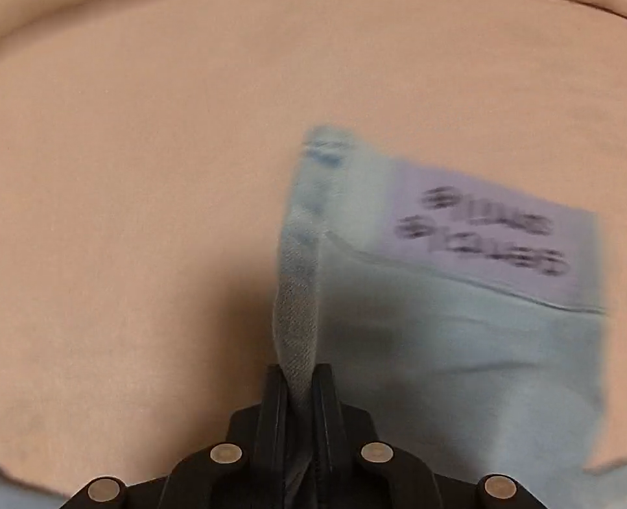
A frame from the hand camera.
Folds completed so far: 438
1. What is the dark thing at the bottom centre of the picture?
It is a black gripper with two jaws and round, light-coloured fasteners.
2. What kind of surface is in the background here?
It is a plain, peach-beige surface that looks like soft cloth.
3. The surface at x=425, y=303 and the surface at x=211, y=104: distance? (Unit: centimeters)
I'd say 10.8 centimeters.
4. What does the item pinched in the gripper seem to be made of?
Light blue denim-like fabric
5. what's the real distance the surface at x=175, y=242 to the surface at x=496, y=187
(Unit: centimeters)
The distance is about 11.1 centimeters.
6. How much is the distance from the printed label at x=490, y=238 to the spot at x=464, y=349? (Unit: centimeters)
Roughly 3.8 centimeters in a straight line.
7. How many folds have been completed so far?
438 folds
8. Check: the surface at x=425, y=303 nearer than 20 centimeters to camera?
Yes
